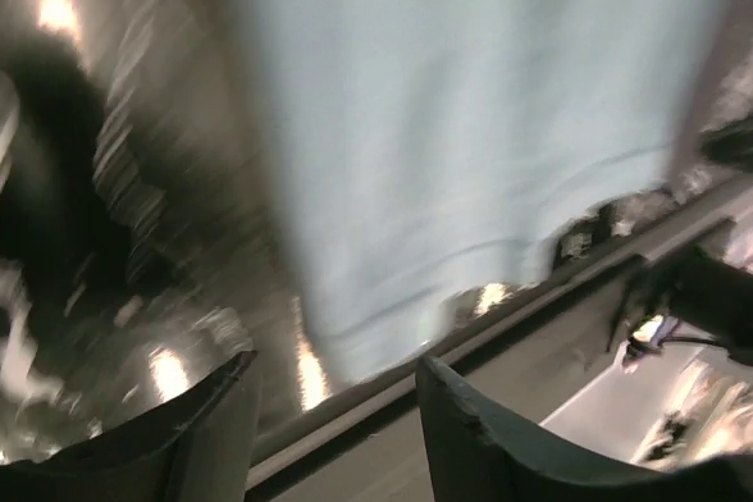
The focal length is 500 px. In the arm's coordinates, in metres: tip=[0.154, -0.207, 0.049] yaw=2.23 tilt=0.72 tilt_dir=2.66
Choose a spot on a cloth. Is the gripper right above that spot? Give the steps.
Cloth: pixel (443, 126)
Spot straight below the gripper: (278, 314)
Gap right in the image ≈ 0.069 m
Gap up in the image ≈ 0.054 m
Image right, in the arm's axes = (cos(yaw), sin(yaw)) = (cos(2.23), sin(2.23)) = (-0.612, 0.790)
Image up, in the arm's axes = (-sin(yaw), cos(yaw)) = (-0.790, -0.612)
Move = gap right × image right + gap up × image up = 0.069 × (-0.612, 0.790) + 0.054 × (-0.790, -0.612) = (-0.085, 0.021) m
Target = tip + move = (0.154, -0.207) + (-0.085, 0.021) = (0.069, -0.186) m
Length of the move = √((-0.085)² + 0.021²) = 0.088 m
Lined up (within 0.02 m)? 0.088 ≥ 0.02, so no
